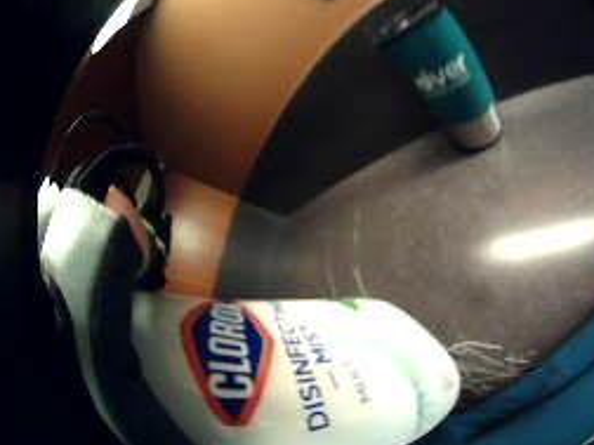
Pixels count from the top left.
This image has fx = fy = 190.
point column 305, row 107 range from camera: 331mm
est. distance point column 305, row 107 to point column 423, row 194: 270mm
camera proximity point column 366, row 83 vs point column 430, row 257: point column 430, row 257
lens-to-point column 371, row 107 distance: 276mm
nearer to lens (point column 512, row 189 / point column 423, row 194): point column 512, row 189
distance between point column 430, row 257 and point column 366, row 83: 284mm
dist point column 423, row 130 to point column 371, row 107: 106mm
